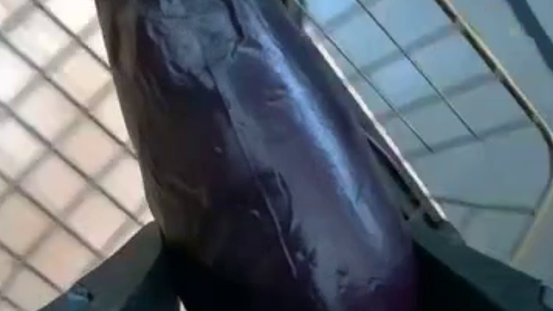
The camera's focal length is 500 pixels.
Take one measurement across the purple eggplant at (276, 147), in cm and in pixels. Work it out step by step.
Actual span: about 4.2 cm
Edge pixels: (146, 189), (360, 121)
Apparent span = sqrt((360 - 146)^2 + (189 - 121)^2) = 225 px
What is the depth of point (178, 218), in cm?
9.2
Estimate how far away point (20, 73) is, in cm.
25.3
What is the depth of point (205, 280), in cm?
8.9
